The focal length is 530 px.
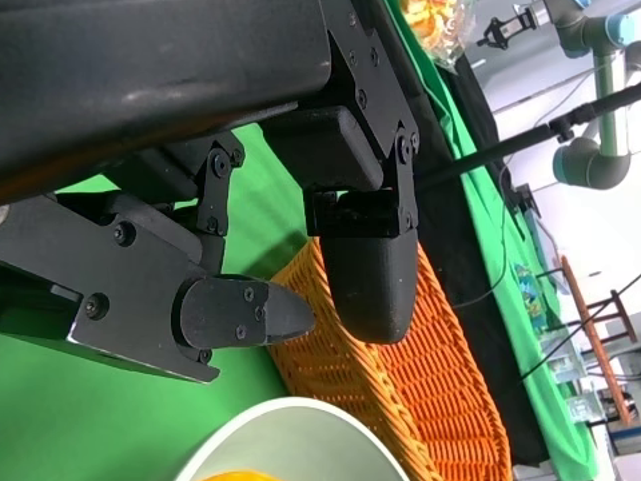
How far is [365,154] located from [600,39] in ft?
4.49

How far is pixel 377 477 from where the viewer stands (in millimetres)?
261

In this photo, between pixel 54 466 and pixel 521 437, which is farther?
pixel 521 437

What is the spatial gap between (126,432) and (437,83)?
775 millimetres

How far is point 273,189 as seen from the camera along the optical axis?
437 mm

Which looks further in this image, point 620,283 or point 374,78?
point 620,283

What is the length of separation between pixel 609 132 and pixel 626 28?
0.26 m

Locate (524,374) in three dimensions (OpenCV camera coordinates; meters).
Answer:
(0.363, 0.239, 0.922)

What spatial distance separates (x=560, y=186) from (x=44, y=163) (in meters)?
2.15

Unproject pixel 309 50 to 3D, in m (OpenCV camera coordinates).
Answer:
(-0.002, -0.030, 0.081)

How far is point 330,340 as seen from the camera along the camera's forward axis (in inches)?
12.59

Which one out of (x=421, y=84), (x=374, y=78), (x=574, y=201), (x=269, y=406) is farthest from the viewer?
(x=574, y=201)

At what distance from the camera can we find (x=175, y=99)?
62mm

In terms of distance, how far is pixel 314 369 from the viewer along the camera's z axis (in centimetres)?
33.9

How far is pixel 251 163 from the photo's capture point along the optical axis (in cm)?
42.1

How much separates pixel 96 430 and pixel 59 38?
0.22 metres

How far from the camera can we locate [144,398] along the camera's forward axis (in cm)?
26.3

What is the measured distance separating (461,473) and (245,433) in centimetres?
30.0

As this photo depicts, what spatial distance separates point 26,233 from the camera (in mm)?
72

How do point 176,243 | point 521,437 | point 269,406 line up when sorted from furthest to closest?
point 521,437 → point 269,406 → point 176,243

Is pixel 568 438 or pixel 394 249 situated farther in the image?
pixel 568 438

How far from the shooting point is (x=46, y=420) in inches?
8.61

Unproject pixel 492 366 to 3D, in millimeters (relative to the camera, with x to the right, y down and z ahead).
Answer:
(310, 228, 938)
